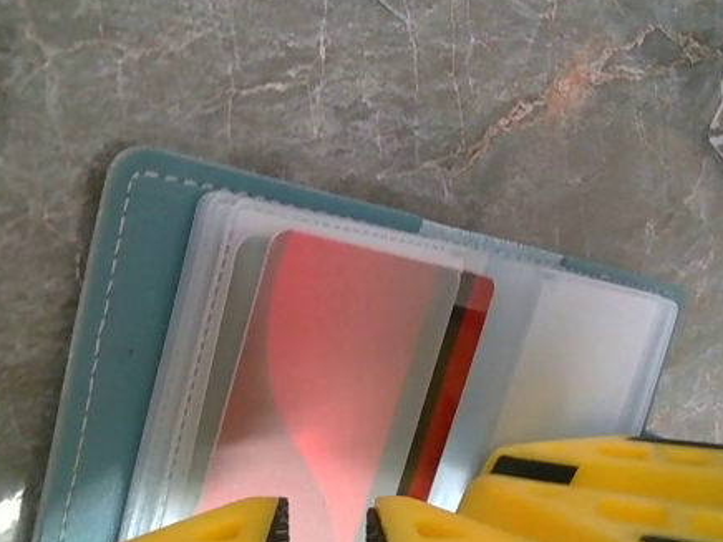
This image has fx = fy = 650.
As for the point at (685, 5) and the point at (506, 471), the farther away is the point at (685, 5).
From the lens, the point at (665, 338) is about 6.9 in away.
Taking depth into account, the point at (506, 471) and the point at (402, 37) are 3.5 in apart.
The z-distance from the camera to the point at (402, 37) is 4.5 in.
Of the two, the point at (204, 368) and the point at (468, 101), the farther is the point at (468, 101).
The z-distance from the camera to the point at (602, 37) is 5.7 in.
